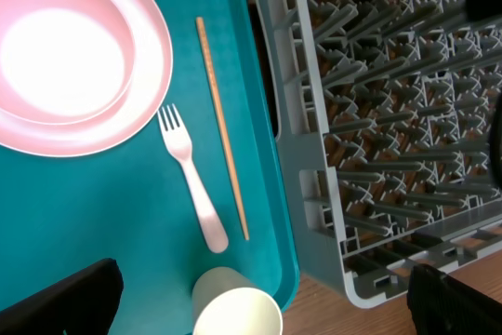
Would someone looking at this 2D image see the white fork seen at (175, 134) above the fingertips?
Yes.
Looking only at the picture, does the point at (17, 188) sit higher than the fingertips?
Yes.
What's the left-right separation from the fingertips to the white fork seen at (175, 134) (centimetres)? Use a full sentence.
The arm's lateral step to align the jaws with the white fork seen at (175, 134) is 8.9 cm left.
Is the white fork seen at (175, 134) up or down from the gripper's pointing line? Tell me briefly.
It's down.
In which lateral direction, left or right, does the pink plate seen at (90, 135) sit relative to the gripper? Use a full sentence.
To line up with the pink plate seen at (90, 135), the gripper must shift left.
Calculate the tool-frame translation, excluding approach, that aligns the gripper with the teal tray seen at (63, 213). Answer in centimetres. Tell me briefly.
Go 18.4 cm left and 8.6 cm down.
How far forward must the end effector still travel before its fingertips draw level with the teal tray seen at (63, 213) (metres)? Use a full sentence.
For the fingertips to be even with the teal tray seen at (63, 213), the arm must advance 0.156 m.
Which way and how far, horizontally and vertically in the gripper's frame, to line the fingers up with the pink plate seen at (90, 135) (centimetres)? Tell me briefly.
It's 15.9 cm left and 2.2 cm down.
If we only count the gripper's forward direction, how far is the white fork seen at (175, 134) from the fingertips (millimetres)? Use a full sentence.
The approach-axis offset between the TCP and the white fork seen at (175, 134) is 213 mm.
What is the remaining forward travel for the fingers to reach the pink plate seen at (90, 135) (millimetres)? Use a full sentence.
The approach-axis offset between the TCP and the pink plate seen at (90, 135) is 188 mm.
